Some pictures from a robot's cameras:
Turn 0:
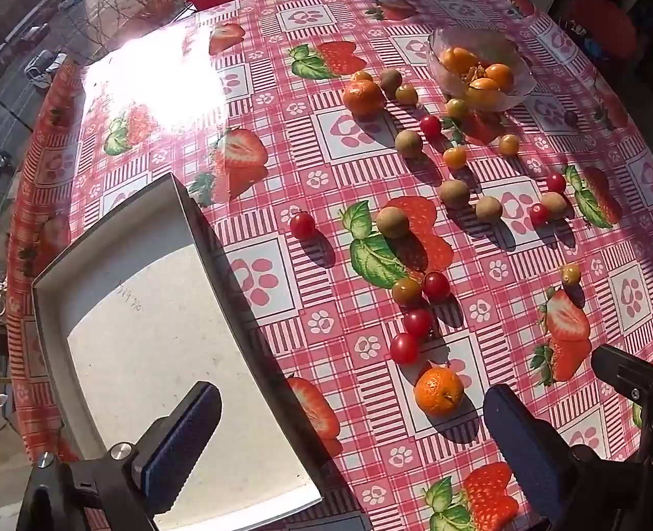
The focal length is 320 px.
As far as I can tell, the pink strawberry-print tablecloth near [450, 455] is 207 millimeters from the camera.
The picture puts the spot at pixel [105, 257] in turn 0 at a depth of 265 millimeters.
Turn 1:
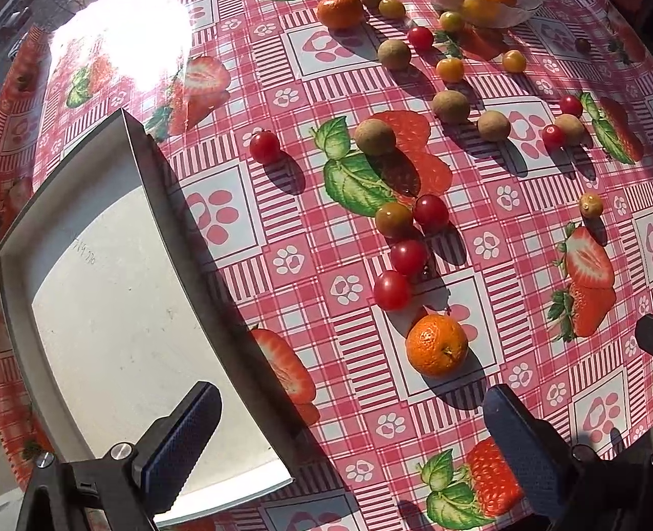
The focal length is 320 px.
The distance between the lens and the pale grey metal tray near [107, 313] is 202 millimeters.
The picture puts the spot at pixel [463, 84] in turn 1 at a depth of 206 millimeters.
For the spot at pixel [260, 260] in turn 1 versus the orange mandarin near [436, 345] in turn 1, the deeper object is the spot at pixel [260, 260] in turn 1.
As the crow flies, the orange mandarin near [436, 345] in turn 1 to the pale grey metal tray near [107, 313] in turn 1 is 235 millimeters.
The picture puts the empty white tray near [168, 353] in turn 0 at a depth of 239 millimeters.
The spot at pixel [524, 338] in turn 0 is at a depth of 228 millimeters.
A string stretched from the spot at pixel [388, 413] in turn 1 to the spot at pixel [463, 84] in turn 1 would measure 253 millimeters.
